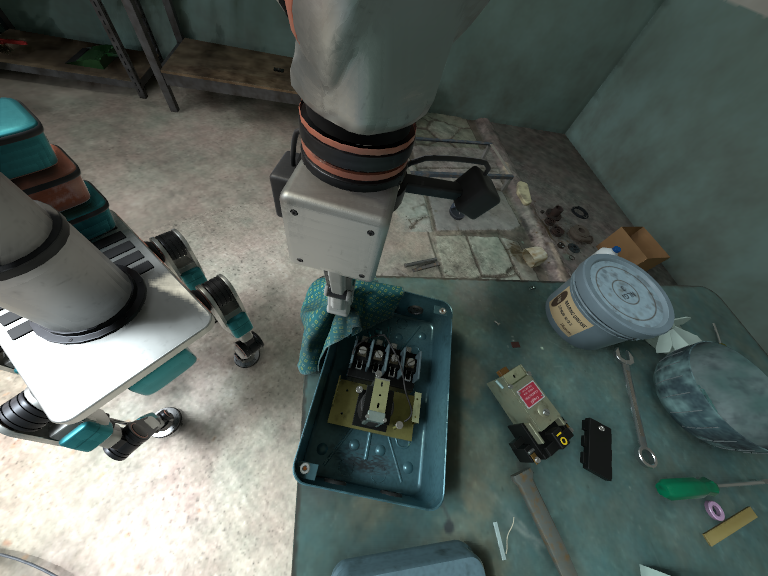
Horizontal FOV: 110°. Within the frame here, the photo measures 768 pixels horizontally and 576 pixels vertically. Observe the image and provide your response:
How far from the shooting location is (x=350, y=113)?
11.1cm

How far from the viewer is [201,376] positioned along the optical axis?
1054mm

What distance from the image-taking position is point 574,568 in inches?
11.70

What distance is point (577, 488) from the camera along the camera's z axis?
345 mm

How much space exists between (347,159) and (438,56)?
0.057m

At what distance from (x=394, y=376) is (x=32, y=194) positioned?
78.2 centimetres

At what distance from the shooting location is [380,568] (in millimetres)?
250

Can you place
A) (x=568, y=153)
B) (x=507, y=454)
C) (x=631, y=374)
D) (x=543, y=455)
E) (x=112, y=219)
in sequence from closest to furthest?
(x=543, y=455) < (x=507, y=454) < (x=631, y=374) < (x=112, y=219) < (x=568, y=153)

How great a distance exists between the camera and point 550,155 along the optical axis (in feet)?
8.265

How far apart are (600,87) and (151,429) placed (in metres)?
3.828

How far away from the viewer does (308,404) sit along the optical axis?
33.8cm

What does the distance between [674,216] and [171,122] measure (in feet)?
11.480

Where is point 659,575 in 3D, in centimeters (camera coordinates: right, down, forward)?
(30.5, 31.8, 30.0)

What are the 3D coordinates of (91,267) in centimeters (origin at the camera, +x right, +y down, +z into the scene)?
(-53.7, -3.8, 49.7)

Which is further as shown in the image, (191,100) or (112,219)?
(191,100)

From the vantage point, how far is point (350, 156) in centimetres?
13.1

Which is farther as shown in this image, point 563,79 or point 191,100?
point 563,79

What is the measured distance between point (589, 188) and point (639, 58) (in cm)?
101.1

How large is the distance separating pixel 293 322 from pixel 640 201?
2.705m

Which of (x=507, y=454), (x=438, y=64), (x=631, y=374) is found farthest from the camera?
(x=631, y=374)

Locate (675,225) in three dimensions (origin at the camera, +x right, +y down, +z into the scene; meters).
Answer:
(2.044, -0.438, 1.901)

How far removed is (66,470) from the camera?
851 millimetres

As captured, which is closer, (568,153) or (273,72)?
(273,72)
